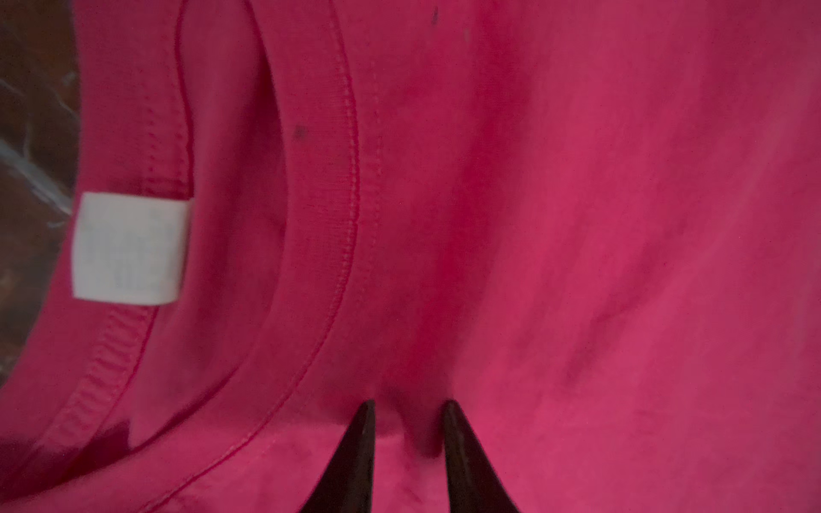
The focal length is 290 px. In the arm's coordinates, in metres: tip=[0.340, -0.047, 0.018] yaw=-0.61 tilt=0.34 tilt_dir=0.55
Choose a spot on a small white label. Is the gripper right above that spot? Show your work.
Small white label: at (132, 230)
Where the gripper would land: (403, 405)
Offset right in the picture ~ -0.074 m
Offset up in the picture ~ 0.059 m
Picture right, in the arm's axes = (cos(yaw), sin(yaw)) = (cos(-0.61), sin(-0.61)) = (0.820, -0.573)
Picture up, in the arm's axes = (-sin(yaw), cos(yaw)) = (0.573, 0.820)
Move = offset right * picture right + offset up * picture up = -0.074 * (0.820, -0.573) + 0.059 * (0.573, 0.820) = (-0.027, 0.091) m
Target = tip + move = (0.340, -0.047) + (-0.027, 0.091) = (0.313, 0.044) m
Length of the move = sqrt((-0.027)**2 + 0.091**2) = 0.095 m
Lined up (within 0.02 m)? 0.095 >= 0.02, so no
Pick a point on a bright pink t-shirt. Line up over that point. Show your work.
Bright pink t-shirt: at (506, 212)
Where the gripper would land: (403, 405)
Offset right in the picture ~ 0.033 m
Offset up in the picture ~ 0.063 m
Picture right, in the arm's axes = (cos(yaw), sin(yaw)) = (cos(-0.61), sin(-0.61)) = (0.820, -0.573)
Picture up, in the arm's axes = (-sin(yaw), cos(yaw)) = (0.573, 0.820)
Move = offset right * picture right + offset up * picture up = 0.033 * (0.820, -0.573) + 0.063 * (0.573, 0.820) = (0.063, 0.033) m
Target = tip + move = (0.340, -0.047) + (0.063, 0.033) = (0.403, -0.014) m
Length of the move = sqrt(0.063**2 + 0.033**2) = 0.071 m
Lined up before moving (within 0.02 m)? 0.071 >= 0.02, so no
